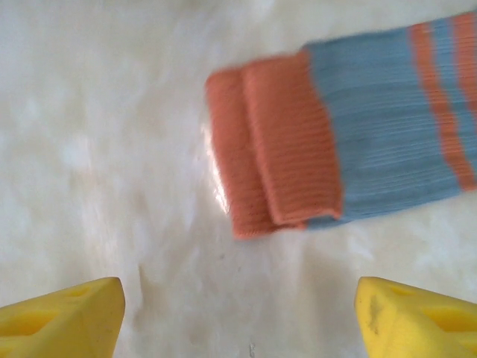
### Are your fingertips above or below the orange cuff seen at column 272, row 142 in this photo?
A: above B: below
B

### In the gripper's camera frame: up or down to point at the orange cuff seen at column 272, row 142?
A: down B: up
B

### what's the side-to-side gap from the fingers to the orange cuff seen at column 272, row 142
1.5 cm right

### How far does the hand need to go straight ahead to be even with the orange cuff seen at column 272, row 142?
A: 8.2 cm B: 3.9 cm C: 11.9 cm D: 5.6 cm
D

